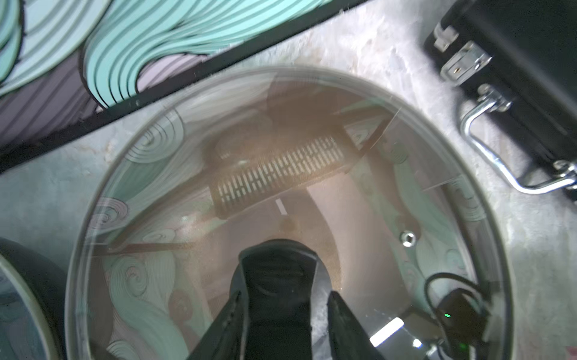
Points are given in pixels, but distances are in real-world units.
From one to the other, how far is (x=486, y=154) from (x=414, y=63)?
13.7 centimetres

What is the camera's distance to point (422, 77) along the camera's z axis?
10.30 inches

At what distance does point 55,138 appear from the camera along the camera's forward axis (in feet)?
0.94

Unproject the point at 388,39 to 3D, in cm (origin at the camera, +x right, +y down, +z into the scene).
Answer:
(14.0, -18.3, 27.2)

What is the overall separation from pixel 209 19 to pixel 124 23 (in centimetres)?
9.1

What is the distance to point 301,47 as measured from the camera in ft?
0.92

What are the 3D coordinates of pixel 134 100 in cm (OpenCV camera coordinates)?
(-21.6, -11.2, 28.9)

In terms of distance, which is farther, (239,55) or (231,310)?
(239,55)

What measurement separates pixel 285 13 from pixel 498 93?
0.910ft

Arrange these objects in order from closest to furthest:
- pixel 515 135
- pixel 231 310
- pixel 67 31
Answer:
1. pixel 231 310
2. pixel 67 31
3. pixel 515 135

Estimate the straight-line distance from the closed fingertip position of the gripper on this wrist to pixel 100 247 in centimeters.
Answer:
16.6

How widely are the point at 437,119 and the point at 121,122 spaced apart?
1.341ft

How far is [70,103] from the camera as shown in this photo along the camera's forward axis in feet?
0.86

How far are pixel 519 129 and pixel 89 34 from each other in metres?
0.48

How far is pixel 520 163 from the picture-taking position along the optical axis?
240mm

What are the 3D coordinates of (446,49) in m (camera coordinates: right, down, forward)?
(0.187, -0.146, 0.234)

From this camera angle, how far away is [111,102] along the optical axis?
0.944 ft

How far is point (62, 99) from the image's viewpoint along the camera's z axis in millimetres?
256

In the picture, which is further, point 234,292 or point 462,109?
point 462,109

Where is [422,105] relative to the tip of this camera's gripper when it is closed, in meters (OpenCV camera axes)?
(0.175, -0.143, 0.161)

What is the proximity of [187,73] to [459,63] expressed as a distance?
0.35 metres

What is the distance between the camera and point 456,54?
0.740 ft

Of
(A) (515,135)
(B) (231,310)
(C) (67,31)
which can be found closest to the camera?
(B) (231,310)

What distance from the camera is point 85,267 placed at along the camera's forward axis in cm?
15.6

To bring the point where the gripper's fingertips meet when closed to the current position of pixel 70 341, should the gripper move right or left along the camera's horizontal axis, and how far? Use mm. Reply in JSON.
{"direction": "left", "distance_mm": 155}

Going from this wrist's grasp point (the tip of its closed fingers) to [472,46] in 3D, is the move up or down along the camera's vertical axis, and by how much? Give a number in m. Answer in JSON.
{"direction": "up", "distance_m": 0.186}

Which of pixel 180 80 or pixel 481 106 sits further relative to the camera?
pixel 180 80
